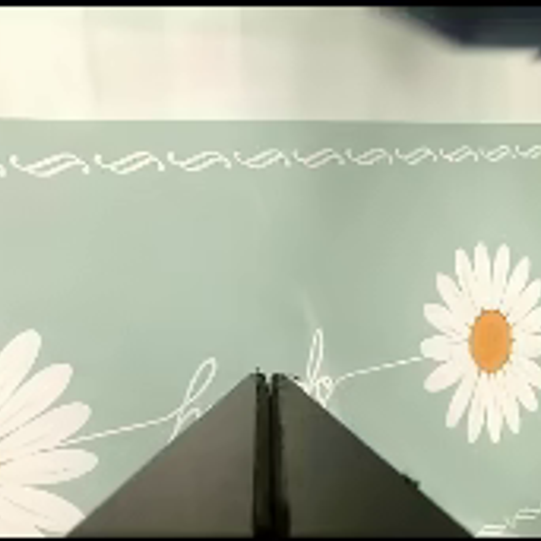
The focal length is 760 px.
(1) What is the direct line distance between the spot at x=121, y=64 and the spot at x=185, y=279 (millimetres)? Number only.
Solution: 97
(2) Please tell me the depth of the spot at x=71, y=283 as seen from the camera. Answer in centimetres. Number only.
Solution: 31.4
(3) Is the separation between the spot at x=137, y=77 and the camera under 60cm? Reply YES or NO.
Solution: YES
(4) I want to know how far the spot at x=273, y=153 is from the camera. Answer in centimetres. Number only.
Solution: 37.1
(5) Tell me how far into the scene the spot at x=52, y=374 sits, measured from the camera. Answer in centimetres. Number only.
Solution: 30.9
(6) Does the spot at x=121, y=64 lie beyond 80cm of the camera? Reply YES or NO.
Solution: NO
